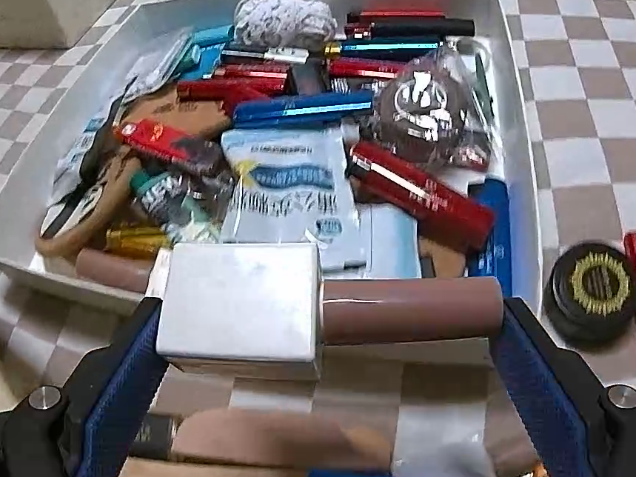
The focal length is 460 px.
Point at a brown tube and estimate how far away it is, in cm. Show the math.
Pixel: (360, 312)
Opposite edges: (411, 279), (412, 341)
Apparent size = √((412 − 411)² + (341 − 279)²) = 62 px
Physical size ≈ 1.4 cm
Distance from the camera = focal length × physical size / apparent size = 460 × 1.4 / 62 = 10.4 cm
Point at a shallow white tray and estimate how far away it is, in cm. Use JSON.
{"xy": [10, 225], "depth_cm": 25.0}
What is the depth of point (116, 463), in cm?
6.6
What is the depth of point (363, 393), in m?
0.193
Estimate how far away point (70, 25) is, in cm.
43.9
